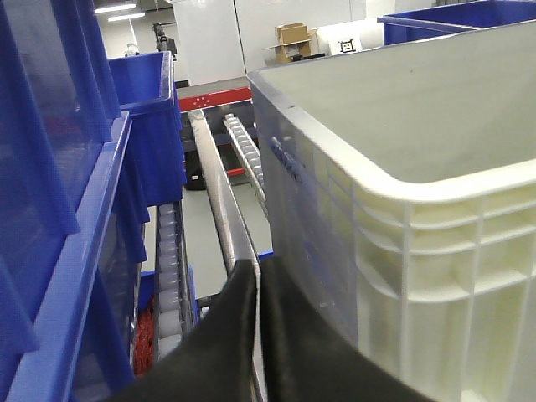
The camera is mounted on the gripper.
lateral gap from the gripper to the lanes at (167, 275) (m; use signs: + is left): 0.104
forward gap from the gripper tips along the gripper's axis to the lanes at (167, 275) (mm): 324
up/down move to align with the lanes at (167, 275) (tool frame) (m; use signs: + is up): -0.215
